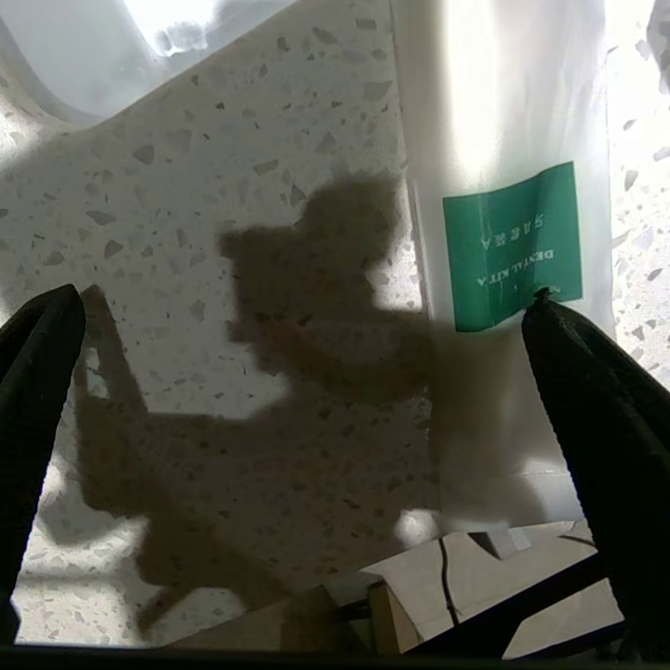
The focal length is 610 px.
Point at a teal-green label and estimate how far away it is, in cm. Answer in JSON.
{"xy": [511, 246], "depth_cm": 12.1}
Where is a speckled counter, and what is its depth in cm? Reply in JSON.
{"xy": [180, 234], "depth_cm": 13.0}
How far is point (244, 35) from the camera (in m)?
0.115
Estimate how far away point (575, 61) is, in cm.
10.5
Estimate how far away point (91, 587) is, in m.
0.171
